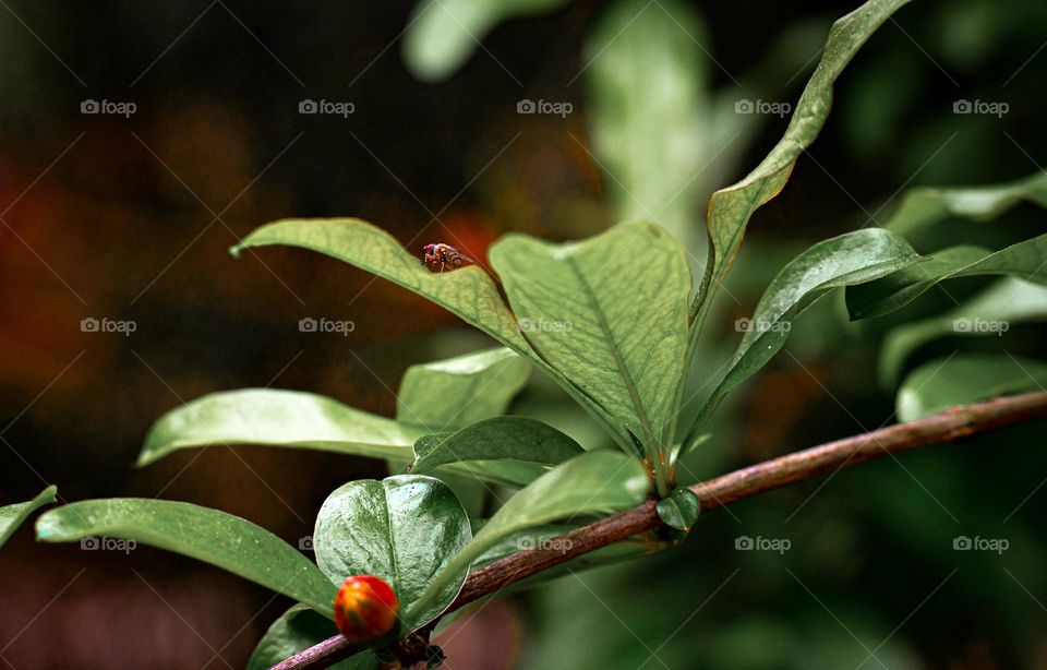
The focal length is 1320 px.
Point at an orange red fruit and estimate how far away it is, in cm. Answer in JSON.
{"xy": [365, 609], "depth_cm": 16.3}
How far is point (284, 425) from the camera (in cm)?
21.6
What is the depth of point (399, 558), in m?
0.18
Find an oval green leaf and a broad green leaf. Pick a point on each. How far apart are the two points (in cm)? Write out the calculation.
Oval green leaf: pixel (195, 541), depth ≈ 16.0 cm
Broad green leaf: pixel (420, 280), depth ≈ 17.2 cm
Difference in the image plane ≈ 4.2 cm
Depth difference = 17.2 - 16.0 = 1.2 cm
Total distance = sqrt(difference in the image plane^2 + depth difference^2) = sqrt(4.2^2 + 1.2^2) = 4.4 cm
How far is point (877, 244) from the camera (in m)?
0.18
